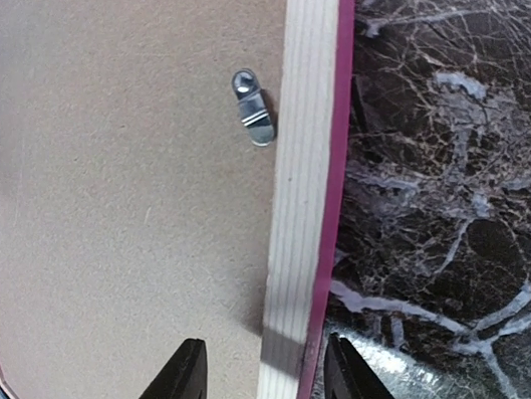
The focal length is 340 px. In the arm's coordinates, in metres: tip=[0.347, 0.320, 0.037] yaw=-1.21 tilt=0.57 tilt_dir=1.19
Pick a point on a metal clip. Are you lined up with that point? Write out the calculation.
Metal clip: pixel (252, 109)
Going straight down, the gripper lands at: (272, 347)
Error right in the picture ≈ -0.008 m
Error up in the picture ≈ 0.072 m
Picture right, in the arm's axes = (cos(yaw), sin(yaw)) = (cos(-1.21), sin(-1.21)) = (0.353, -0.936)
Picture up, in the arm's axes = (-sin(yaw), cos(yaw)) = (0.936, 0.353)
Move = error right × picture right + error up × picture up = -0.008 × (0.353, -0.936) + 0.072 × (0.936, 0.353) = (0.065, 0.033) m
New position = tip + move = (0.347, 0.320) + (0.065, 0.033) = (0.412, 0.353) m
Length of the move = √(0.065² + 0.033²) = 0.073 m
Lined up (within 0.02 m)? 0.073 ≥ 0.02, so no
